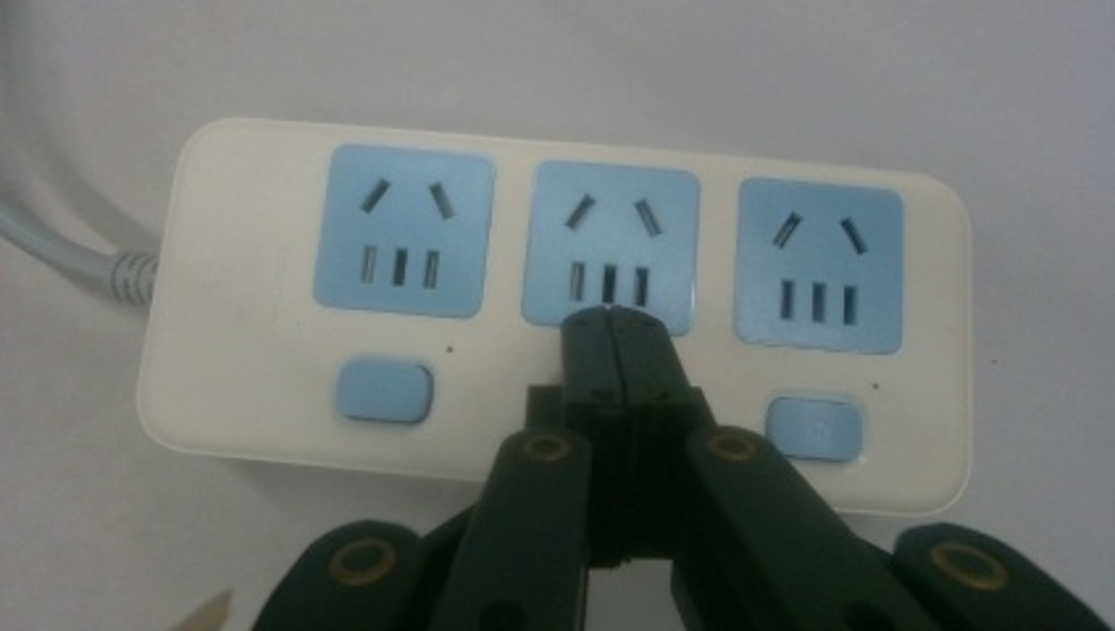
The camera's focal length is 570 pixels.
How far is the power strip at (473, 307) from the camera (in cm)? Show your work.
Actual size ≈ 16.4 cm
Edge pixels: (157, 281), (972, 349)
Size in pixels = sqrt((972 - 157)^2 + (349 - 281)^2) = 818 px
Depth = focal length * actual size / size in pixels = 570 * 16.4 / 818 = 11.4 cm
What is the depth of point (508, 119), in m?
0.150
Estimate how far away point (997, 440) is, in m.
0.140
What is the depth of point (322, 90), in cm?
15.0
